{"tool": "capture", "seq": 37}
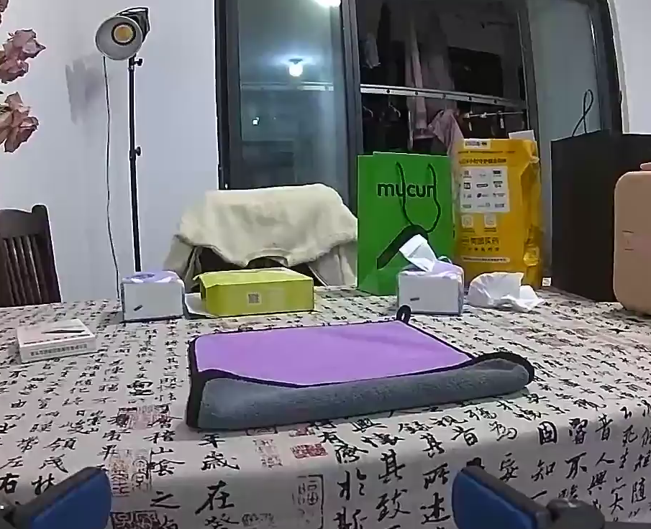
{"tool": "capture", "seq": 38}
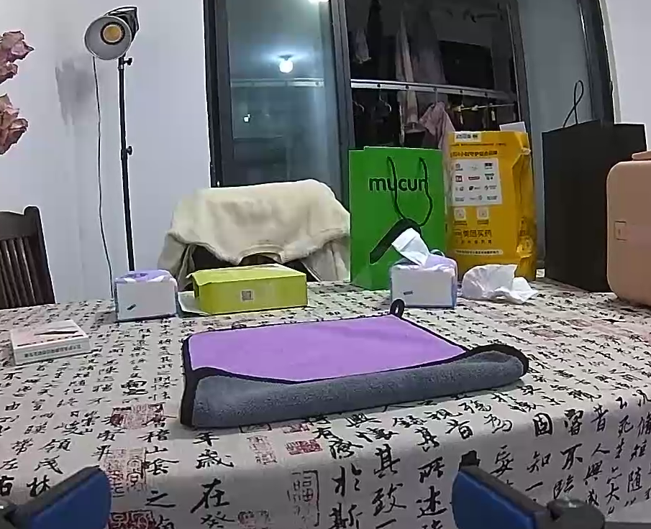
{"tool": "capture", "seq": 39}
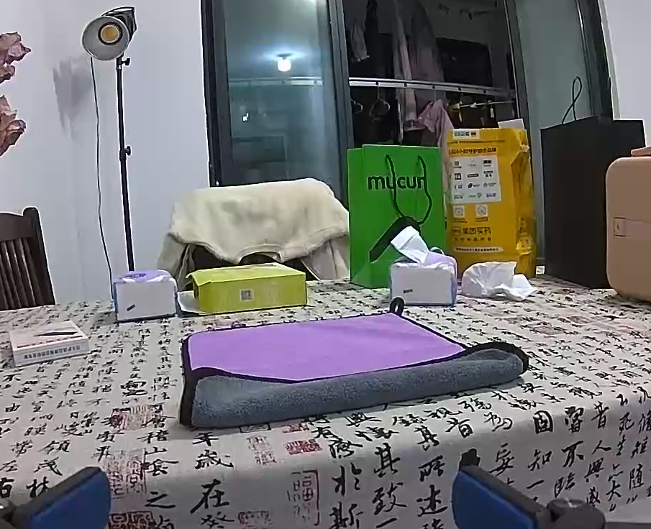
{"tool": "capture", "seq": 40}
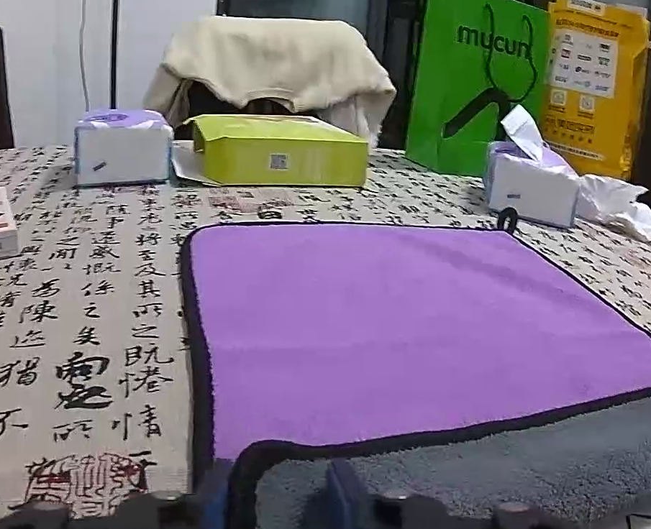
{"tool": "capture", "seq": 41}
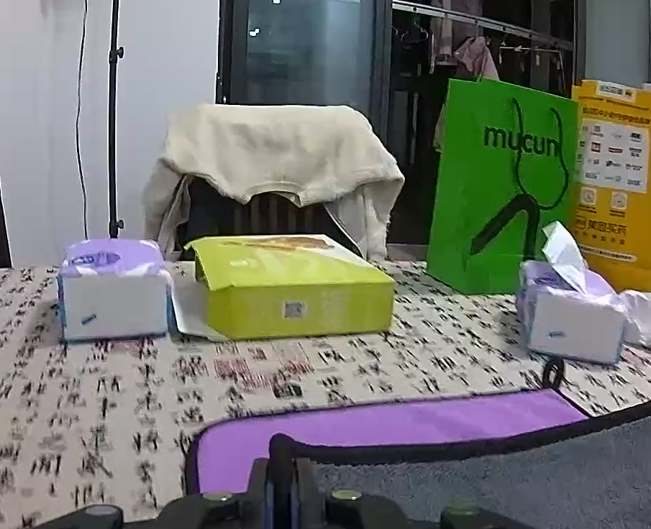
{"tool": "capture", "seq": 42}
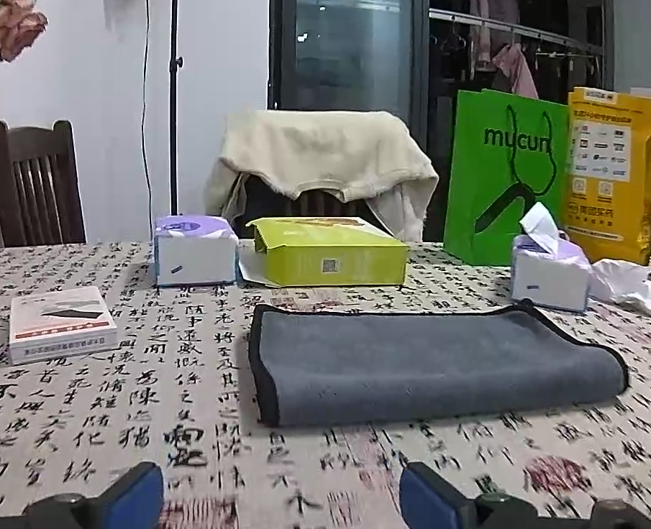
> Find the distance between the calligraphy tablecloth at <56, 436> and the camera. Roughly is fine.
30cm from the camera.
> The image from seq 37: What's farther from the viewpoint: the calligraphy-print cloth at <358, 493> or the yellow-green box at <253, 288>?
The yellow-green box sits farther back.
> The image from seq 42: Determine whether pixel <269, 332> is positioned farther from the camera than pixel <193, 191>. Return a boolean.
False
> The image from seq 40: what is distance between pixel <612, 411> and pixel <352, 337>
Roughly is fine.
About 13cm, straight-line.
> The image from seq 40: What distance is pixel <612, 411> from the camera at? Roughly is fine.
Its depth is about 22cm.
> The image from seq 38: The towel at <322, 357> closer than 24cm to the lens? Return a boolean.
False
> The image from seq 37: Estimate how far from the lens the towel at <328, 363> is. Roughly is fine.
Looks like 54cm.
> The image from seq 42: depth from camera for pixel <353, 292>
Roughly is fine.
About 63cm.
